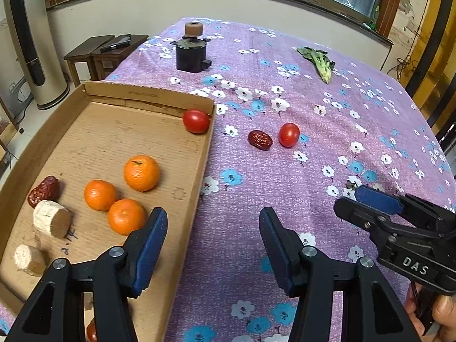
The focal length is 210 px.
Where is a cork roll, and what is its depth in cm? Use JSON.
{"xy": [194, 29], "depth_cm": 31.0}
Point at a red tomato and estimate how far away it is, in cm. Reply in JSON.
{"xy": [196, 121], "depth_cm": 24.4}
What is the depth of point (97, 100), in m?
0.272
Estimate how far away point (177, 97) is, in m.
0.252
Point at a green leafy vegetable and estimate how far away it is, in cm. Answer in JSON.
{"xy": [319, 63], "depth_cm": 42.9}
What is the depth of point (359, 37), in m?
0.947
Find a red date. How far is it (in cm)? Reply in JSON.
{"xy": [260, 140], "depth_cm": 24.9}
